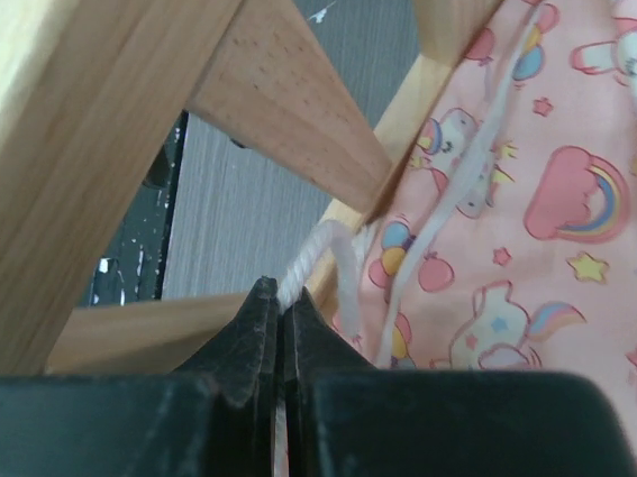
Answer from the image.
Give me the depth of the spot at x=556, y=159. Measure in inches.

Roughly 7 in.

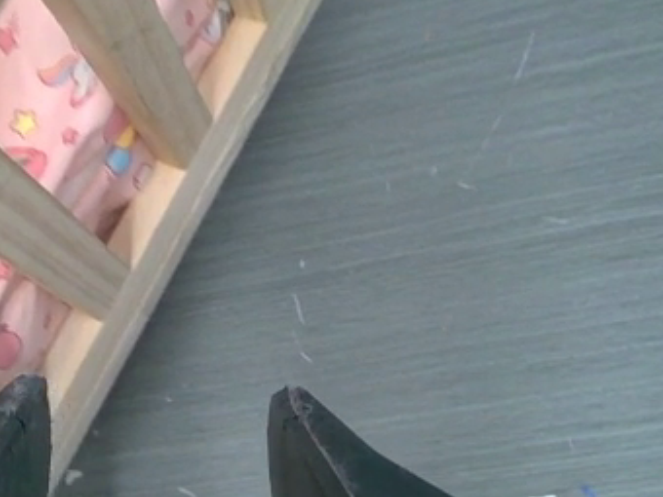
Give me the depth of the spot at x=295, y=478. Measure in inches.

Roughly 4 in.

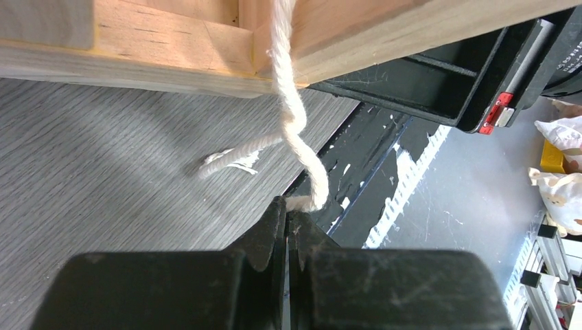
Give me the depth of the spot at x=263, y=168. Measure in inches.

Roughly 10 in.

